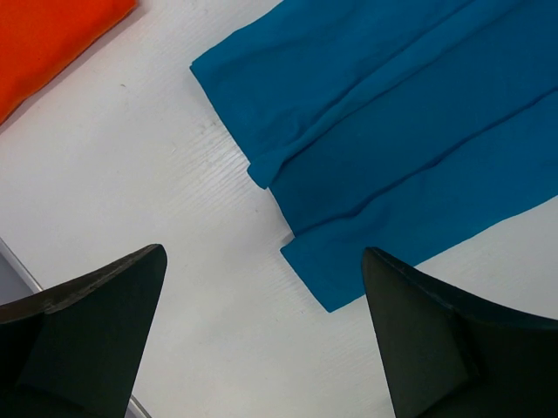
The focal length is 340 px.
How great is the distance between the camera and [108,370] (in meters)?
0.101

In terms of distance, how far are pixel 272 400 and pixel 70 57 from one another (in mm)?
353

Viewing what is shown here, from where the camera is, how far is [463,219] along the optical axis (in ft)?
0.884

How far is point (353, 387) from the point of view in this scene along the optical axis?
1.038 ft

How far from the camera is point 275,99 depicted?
0.880 feet

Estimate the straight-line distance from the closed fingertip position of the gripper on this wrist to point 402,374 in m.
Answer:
0.072

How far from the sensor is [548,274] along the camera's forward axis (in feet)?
0.902

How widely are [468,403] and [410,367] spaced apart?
1.05 inches

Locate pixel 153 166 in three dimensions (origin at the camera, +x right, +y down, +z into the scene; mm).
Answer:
(-106, -42, 296)

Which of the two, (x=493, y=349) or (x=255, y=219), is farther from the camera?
(x=255, y=219)

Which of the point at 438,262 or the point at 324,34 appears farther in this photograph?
the point at 438,262

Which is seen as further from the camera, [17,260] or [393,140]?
[17,260]

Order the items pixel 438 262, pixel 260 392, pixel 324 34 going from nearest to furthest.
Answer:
pixel 324 34 < pixel 438 262 < pixel 260 392

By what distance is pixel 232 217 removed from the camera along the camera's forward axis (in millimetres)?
296

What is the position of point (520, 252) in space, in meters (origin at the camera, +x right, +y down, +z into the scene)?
(0.200, 0.031, 0.274)

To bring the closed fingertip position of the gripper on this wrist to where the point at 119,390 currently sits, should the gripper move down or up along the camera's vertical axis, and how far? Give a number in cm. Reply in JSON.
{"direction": "down", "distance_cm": 4.0}

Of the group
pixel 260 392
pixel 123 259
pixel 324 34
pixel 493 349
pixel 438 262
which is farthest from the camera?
pixel 260 392

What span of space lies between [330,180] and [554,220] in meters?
0.179

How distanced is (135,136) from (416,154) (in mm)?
233

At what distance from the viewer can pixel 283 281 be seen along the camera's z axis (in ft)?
0.994

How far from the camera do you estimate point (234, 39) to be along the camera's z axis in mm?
262

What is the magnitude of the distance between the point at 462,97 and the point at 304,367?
0.875ft

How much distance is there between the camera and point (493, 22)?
0.794 feet

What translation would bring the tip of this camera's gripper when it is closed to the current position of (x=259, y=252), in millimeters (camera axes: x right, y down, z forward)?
(-8, 17, 151)

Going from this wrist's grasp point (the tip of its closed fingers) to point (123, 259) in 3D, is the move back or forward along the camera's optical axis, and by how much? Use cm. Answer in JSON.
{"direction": "back", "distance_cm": 2.6}

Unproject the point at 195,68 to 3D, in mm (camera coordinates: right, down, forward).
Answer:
(-63, -116, 269)

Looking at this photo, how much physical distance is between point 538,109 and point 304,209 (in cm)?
18.8
